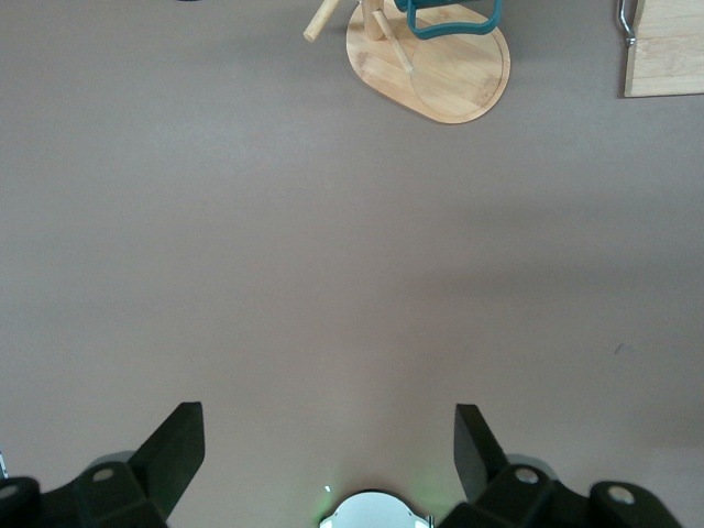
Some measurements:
How much distance separates the camera from point x=351, y=69? Answer: 56.9 cm
How much distance separates the camera from point x=317, y=221? Answer: 62.0 cm
How much distance separates the camera from point x=140, y=122? Answer: 60.0 cm
